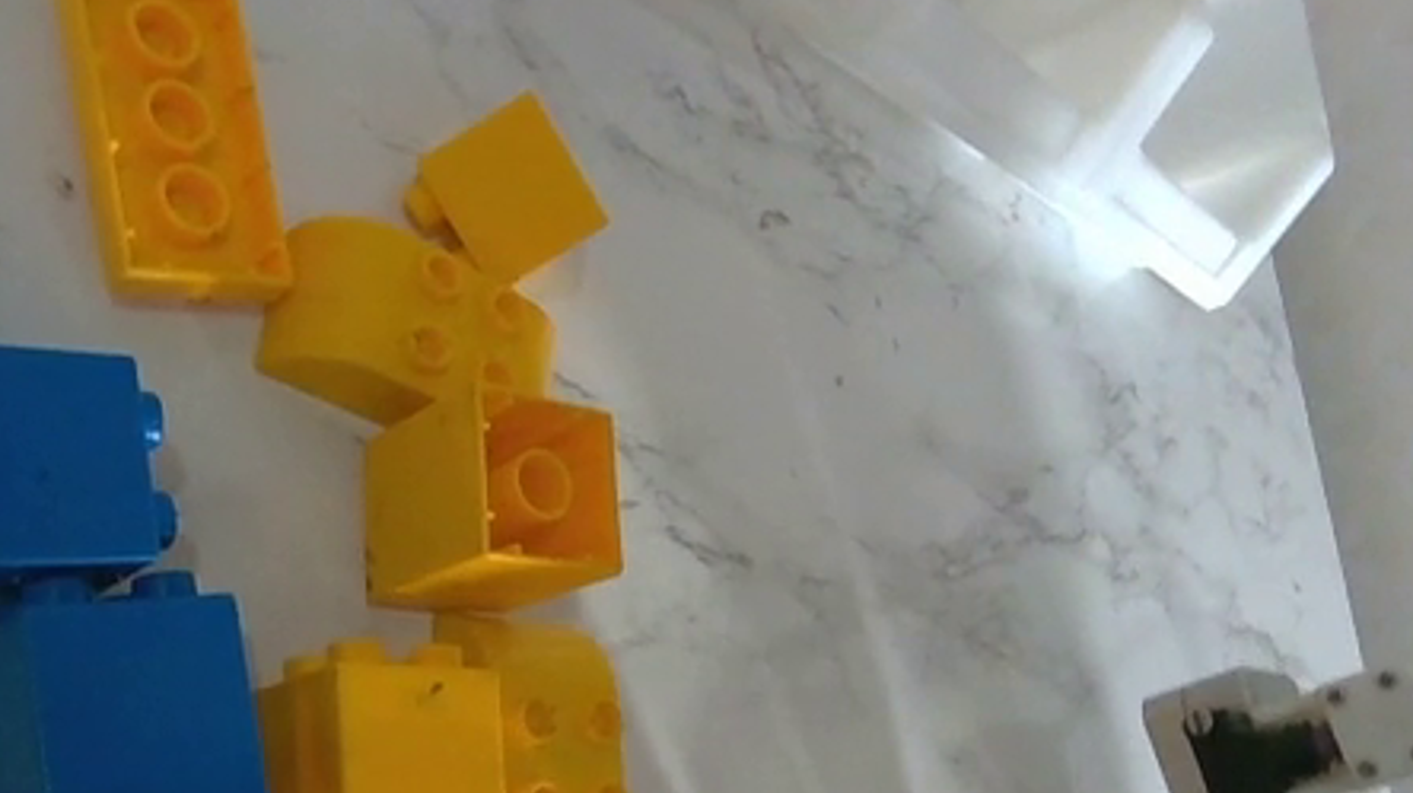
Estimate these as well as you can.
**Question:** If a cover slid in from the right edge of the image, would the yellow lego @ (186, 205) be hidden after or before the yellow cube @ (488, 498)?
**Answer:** After.

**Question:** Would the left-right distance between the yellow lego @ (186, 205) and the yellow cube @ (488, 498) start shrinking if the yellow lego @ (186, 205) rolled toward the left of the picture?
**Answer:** No.

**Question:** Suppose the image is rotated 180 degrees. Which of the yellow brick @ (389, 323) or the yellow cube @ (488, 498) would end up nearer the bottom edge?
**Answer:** The yellow brick.

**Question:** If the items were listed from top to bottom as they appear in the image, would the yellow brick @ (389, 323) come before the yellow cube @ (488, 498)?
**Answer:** Yes.

